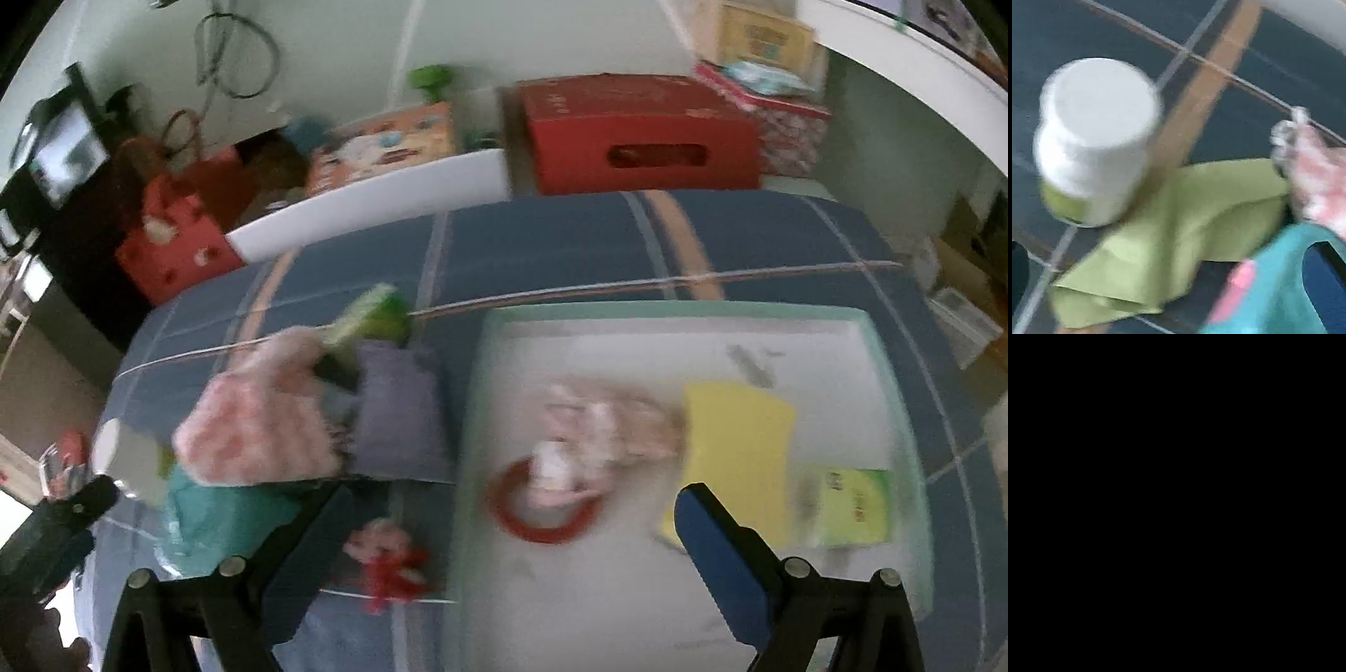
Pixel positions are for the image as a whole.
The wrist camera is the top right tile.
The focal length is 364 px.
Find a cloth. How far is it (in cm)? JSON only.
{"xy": [1172, 241], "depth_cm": 21.8}
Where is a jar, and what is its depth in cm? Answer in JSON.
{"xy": [1098, 142], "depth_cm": 14.6}
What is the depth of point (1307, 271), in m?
0.106
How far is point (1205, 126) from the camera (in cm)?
28.6
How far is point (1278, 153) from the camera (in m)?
0.278
